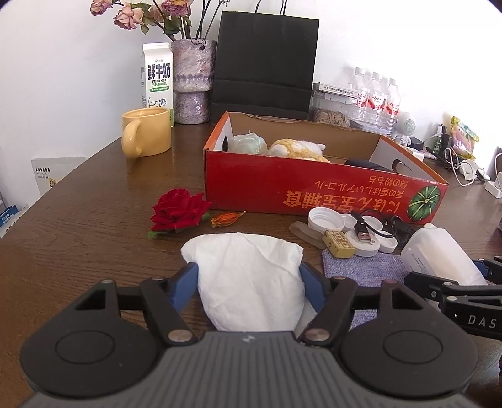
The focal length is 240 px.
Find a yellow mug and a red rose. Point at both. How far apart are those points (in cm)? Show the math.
Yellow mug: at (147, 126), depth: about 35.8 cm
Red rose: at (178, 210), depth: about 21.0 cm
Difference in the image plane: about 18.0 cm
Depth difference = 35.8 - 21.0 = 14.8 cm
Total distance = sqrt(difference in the image plane^2 + depth difference^2) = sqrt(18.0^2 + 14.8^2) = 23.3 cm
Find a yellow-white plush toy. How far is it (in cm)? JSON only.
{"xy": [285, 147], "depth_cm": 30.2}
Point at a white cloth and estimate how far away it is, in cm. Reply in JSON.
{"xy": [250, 281], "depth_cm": 13.9}
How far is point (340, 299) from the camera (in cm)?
8.0
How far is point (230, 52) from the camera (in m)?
0.49
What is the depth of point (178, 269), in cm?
18.8
